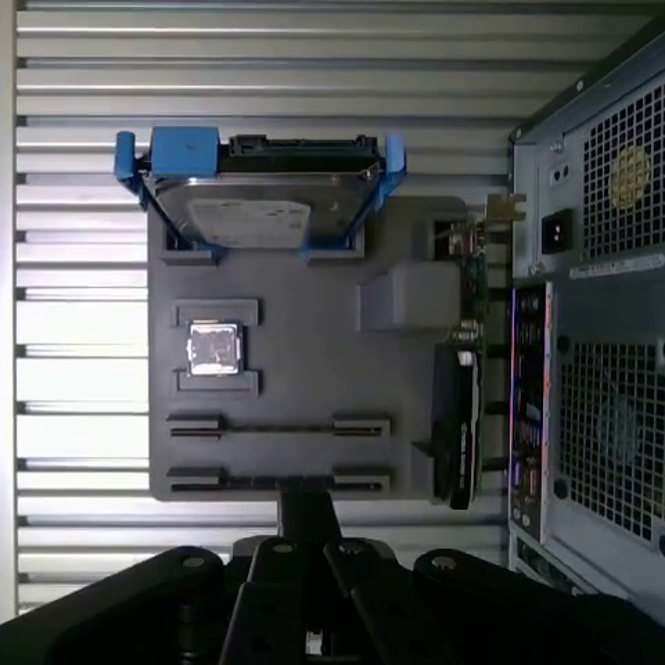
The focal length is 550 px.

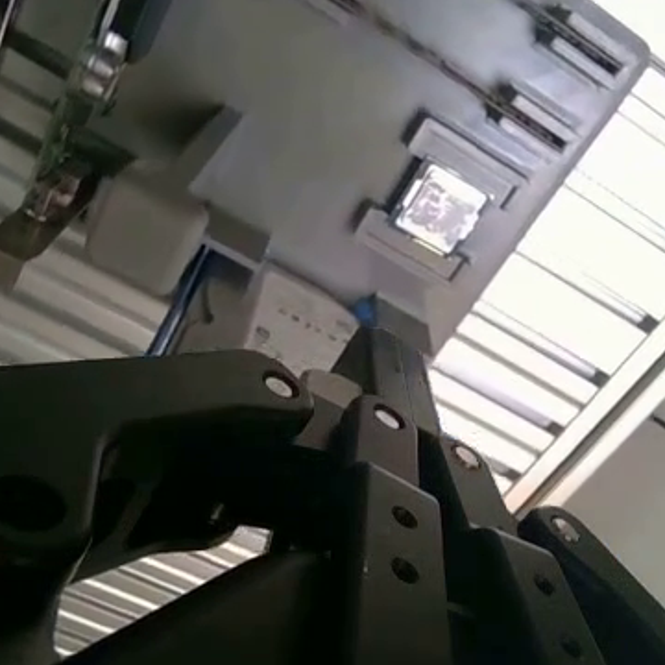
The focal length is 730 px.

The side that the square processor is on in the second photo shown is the right.
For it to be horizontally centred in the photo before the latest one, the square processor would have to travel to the right.
